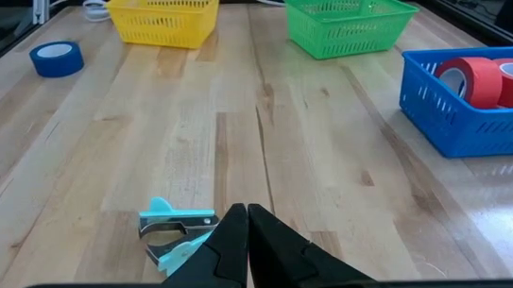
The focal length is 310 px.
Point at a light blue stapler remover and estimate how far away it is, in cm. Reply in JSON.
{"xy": [194, 222], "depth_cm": 20.7}
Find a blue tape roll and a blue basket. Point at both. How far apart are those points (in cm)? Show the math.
Blue tape roll: pixel (56, 56), depth ≈ 39.1 cm
Blue basket: pixel (469, 131), depth ≈ 24.2 cm
Gap in the image plane ≈ 42.4 cm
Depth gap = 39.1 − 24.2 = 14.9 cm
Straight-line distance = √(gap in the image plane² + depth gap²) = √(42.4² + 14.9²) = 44.9 cm
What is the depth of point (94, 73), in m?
0.41
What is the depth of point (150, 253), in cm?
19.2
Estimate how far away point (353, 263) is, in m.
0.20
